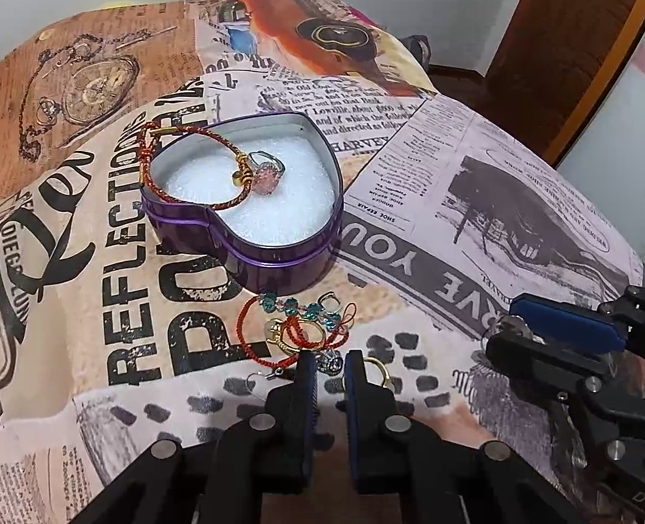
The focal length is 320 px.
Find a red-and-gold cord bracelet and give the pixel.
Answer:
(185, 173)

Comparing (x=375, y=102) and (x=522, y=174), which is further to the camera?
(x=375, y=102)

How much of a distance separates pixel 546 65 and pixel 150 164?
2038mm

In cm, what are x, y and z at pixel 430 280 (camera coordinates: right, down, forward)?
(5.3, 0.9, 15.2)

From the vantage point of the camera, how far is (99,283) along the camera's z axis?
0.126m

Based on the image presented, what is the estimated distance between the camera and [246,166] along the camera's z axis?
6.23 inches

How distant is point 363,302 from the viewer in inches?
5.66

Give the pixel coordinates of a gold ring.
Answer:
(377,362)

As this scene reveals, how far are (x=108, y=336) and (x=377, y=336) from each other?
0.117m

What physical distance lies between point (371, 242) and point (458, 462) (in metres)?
0.118

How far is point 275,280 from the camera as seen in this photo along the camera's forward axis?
13.5 centimetres

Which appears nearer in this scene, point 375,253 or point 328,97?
point 375,253

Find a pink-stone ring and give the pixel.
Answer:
[266,172]

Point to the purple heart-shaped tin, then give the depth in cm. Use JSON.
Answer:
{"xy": [284, 263], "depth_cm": 12.8}

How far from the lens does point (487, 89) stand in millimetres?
1709

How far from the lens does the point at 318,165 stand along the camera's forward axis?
16.3cm

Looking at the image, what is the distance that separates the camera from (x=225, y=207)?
0.453 ft

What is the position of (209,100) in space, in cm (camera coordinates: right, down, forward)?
(-8.5, -12.2, 21.1)

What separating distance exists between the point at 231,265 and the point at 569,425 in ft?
0.568

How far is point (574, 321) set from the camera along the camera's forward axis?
0.107 meters

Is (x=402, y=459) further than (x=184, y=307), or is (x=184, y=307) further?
(x=184, y=307)
